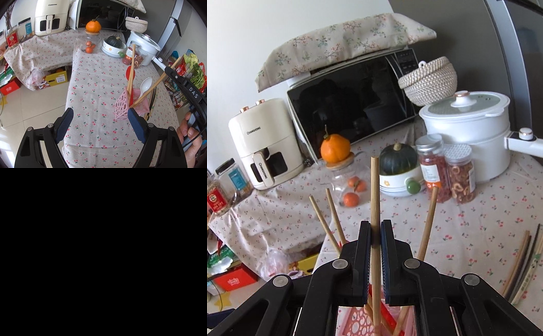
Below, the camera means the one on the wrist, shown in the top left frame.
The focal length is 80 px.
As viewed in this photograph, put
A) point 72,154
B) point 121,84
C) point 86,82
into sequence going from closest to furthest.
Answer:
point 72,154, point 86,82, point 121,84

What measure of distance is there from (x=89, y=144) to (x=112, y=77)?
0.300 m

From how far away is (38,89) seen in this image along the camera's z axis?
21.09 inches

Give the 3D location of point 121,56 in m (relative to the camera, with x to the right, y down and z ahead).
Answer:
(0.099, -0.152, 0.417)

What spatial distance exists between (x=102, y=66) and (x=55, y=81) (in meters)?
0.431

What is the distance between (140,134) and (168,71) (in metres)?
0.150

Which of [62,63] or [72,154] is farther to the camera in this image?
[62,63]

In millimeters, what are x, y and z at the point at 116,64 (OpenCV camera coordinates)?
(76, -114, 452)

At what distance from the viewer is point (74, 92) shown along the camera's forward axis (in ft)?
0.942

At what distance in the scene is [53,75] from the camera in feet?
1.725

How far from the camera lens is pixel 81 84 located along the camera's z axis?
0.315 meters

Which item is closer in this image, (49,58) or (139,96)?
(139,96)

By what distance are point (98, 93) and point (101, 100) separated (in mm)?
30

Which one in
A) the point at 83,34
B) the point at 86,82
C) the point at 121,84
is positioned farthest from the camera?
the point at 83,34

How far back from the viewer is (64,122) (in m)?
0.077

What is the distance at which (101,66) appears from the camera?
0.404 metres

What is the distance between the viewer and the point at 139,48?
0.408 m

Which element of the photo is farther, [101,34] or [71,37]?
[101,34]

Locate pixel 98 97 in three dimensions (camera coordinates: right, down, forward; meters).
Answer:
(-0.020, 0.051, 0.299)

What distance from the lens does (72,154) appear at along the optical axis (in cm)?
15.3

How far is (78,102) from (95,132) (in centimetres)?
11.9

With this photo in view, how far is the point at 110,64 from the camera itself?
1.417 ft

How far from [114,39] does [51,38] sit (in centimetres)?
40.2
